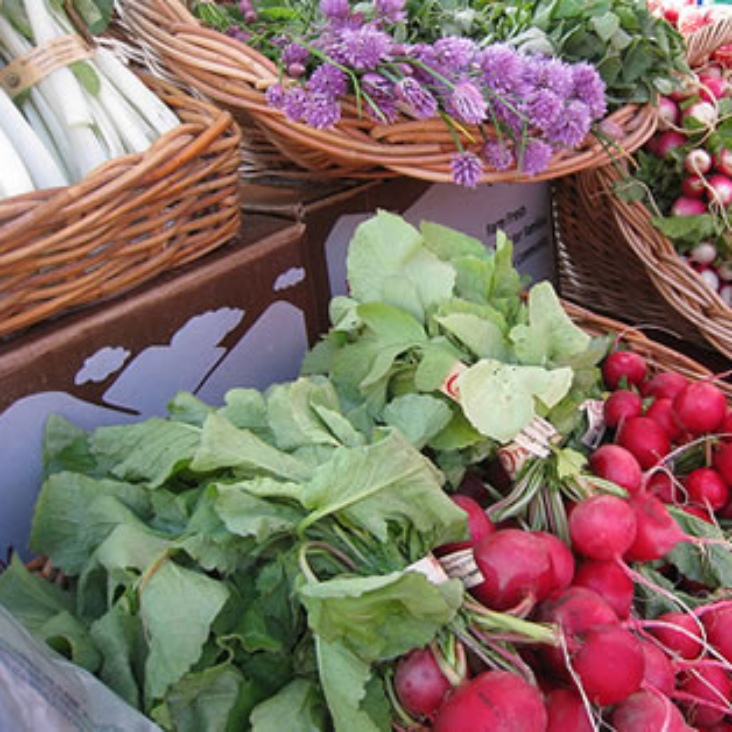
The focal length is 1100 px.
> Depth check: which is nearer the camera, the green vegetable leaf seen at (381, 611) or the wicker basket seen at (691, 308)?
The green vegetable leaf.
